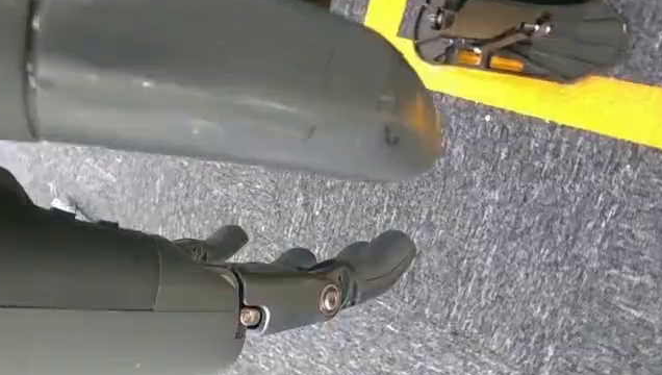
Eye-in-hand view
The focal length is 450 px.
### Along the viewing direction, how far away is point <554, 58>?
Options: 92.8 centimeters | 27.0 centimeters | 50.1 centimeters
50.1 centimeters

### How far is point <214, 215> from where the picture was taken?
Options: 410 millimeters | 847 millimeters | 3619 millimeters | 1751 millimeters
847 millimeters

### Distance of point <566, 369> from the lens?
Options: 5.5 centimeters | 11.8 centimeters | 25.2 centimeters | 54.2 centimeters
54.2 centimeters

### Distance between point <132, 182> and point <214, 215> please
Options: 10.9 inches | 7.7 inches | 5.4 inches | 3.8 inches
10.9 inches

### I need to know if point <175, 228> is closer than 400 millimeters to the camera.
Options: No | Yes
No

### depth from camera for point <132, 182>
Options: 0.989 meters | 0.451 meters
0.989 meters

